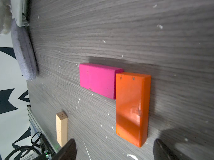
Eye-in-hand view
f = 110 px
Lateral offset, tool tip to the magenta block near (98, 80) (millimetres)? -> left: 20 mm
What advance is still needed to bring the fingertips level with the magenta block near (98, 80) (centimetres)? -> about 4.1 cm
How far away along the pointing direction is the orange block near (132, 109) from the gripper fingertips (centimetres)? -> about 1.1 cm
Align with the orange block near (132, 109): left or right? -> right
